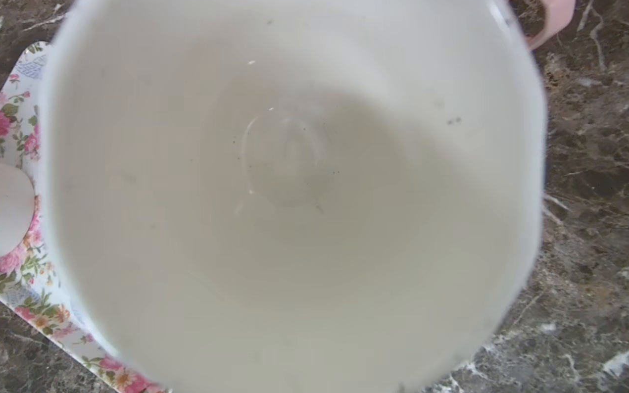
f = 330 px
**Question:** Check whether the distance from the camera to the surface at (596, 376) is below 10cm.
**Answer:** nope

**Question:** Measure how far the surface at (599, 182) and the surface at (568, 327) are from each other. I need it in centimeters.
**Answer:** 9.7cm

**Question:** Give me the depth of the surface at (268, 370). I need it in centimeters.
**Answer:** 7.0cm

